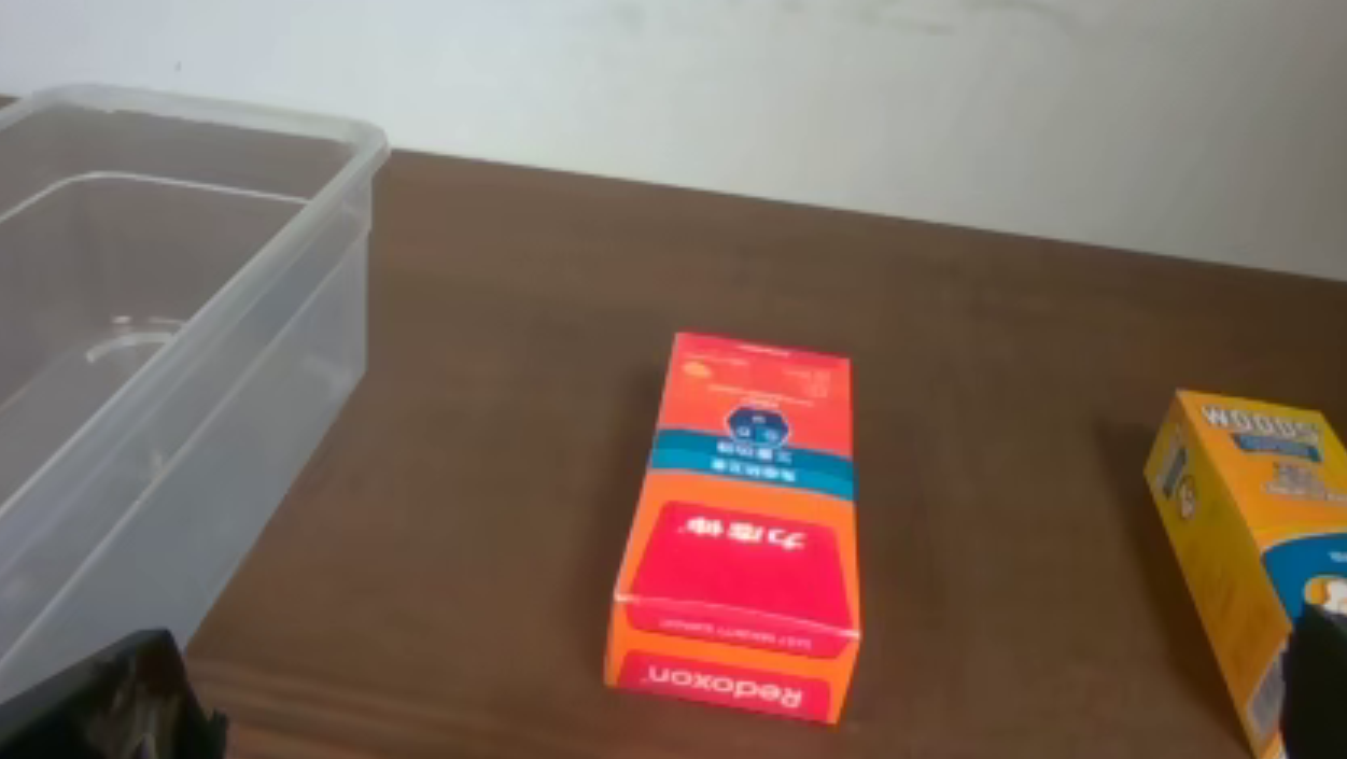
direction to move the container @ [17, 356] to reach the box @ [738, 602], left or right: right
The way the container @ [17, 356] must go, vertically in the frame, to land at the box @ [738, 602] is down.
